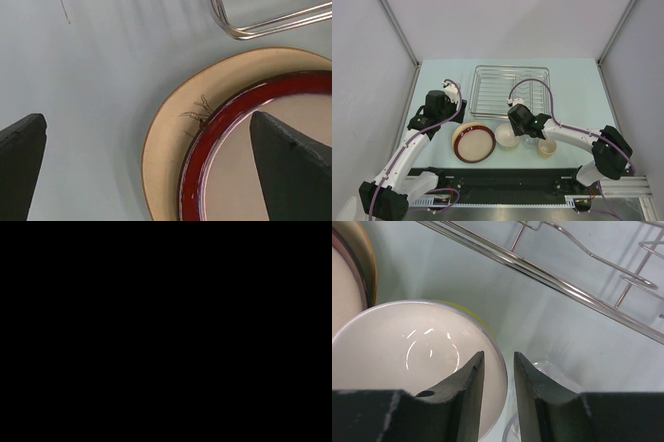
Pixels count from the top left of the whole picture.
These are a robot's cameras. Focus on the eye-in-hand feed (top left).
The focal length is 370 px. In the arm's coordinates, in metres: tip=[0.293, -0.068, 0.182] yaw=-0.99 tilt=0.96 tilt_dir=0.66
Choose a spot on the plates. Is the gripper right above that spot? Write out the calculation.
Plates: pixel (238, 202)
Spot straight below the gripper: (169, 112)
Error right in the image ≈ 0.054 m
Error up in the image ≈ -0.071 m
Image right, in the arm's axes = (cos(yaw), sin(yaw)) = (cos(-0.99), sin(-0.99)) = (0.549, -0.836)
Image up, in the arm's axes = (-sin(yaw), cos(yaw)) = (0.836, 0.549)
Move = error right × image right + error up × image up = 0.054 × (0.549, -0.836) + (-0.071) × (0.836, 0.549) = (-0.030, -0.084) m
Goal = tip + move = (0.293, -0.068) + (-0.030, -0.084) = (0.263, -0.152) m
Distance to move = √((-0.030)² + (-0.084)²) = 0.089 m
Lined up (within 0.02 m)? 0.089 ≥ 0.02, so no
